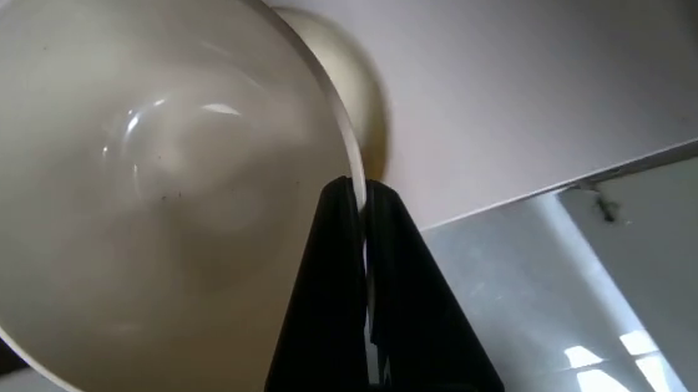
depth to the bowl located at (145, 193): 186 mm
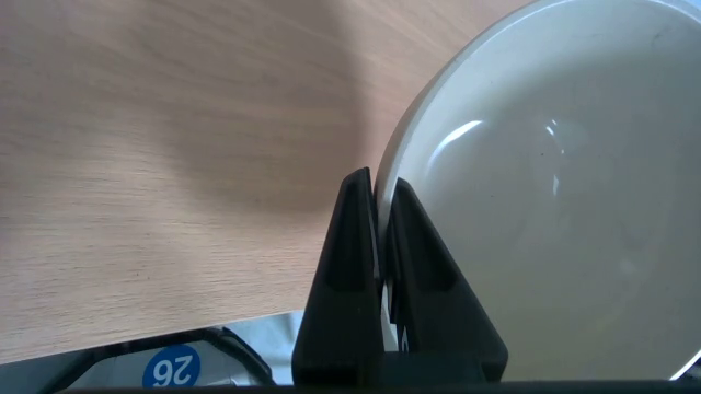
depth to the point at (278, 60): 163 mm
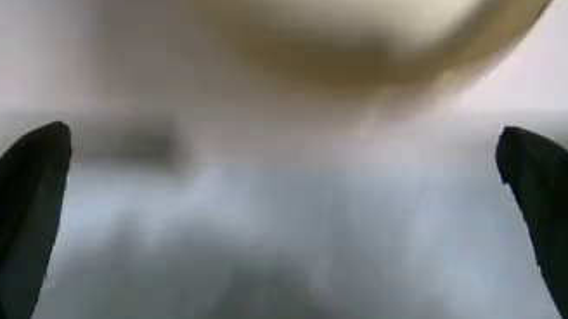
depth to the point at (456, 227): 583 mm
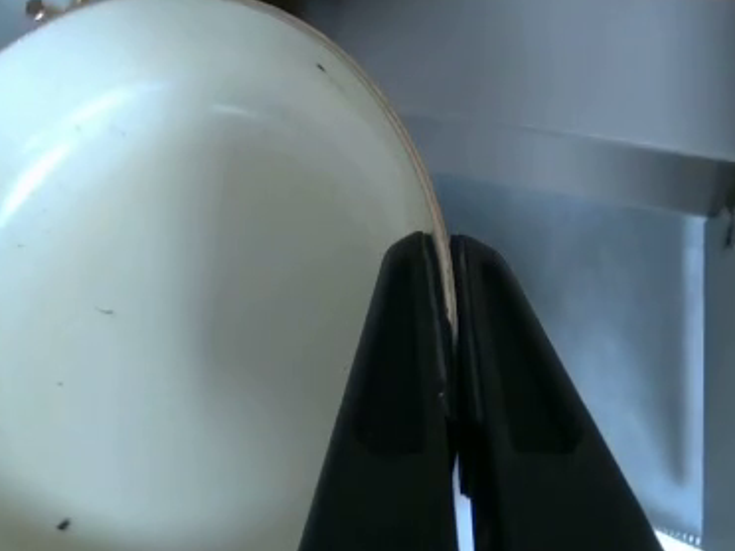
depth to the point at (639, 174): 739 mm
